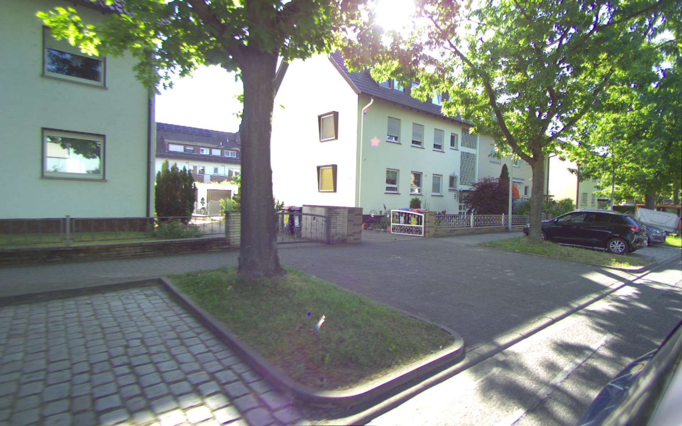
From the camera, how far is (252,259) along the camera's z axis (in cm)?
556

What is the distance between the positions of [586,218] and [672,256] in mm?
2809

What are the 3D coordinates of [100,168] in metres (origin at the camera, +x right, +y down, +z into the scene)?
(-7.50, -1.24, 11.21)

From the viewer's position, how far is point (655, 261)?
10314 millimetres

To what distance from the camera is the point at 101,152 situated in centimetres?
1118

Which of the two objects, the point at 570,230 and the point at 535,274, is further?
the point at 570,230

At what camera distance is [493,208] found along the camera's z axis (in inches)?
765

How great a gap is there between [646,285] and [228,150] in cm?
5423

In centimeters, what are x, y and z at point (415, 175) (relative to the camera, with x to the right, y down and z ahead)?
(477, -196, 2128)

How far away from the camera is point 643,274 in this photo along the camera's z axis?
8673mm

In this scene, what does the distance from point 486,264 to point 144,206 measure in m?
10.8

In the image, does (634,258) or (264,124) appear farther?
(634,258)

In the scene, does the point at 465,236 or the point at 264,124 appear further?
the point at 465,236

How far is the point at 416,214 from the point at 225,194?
21795mm

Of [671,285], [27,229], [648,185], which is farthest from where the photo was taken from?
[648,185]

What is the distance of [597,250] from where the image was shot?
1166 centimetres

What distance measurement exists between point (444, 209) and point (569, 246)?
9046mm

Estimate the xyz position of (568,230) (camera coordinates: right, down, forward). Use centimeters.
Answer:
(893, 82, 1360)

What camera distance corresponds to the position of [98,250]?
699 centimetres

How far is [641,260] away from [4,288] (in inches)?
579

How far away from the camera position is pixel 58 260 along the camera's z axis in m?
6.59

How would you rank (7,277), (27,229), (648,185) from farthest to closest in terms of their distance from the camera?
1. (648,185)
2. (27,229)
3. (7,277)

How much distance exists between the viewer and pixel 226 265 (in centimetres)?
650
